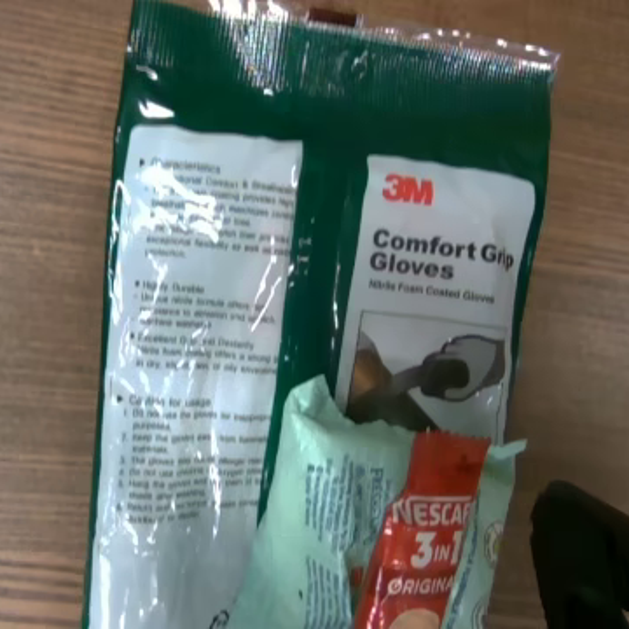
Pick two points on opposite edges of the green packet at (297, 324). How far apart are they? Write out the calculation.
Physical span ≈ 12.8 cm
Opposite edges: (106, 309), (515, 342)
Span in pixels = √((515 - 106)² + (342 - 309)²) = 410 px
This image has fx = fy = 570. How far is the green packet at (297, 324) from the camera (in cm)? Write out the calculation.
Depth = focal length × physical span / span in pixels = 570 × 12.8 / 410 = 17.8 cm
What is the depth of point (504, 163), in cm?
18.1
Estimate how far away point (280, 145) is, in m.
0.167
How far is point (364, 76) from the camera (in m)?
0.177
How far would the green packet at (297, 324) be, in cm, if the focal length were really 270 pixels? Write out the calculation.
Depth = focal length × physical span / span in pixels = 270 × 12.8 / 410 = 8.4 cm
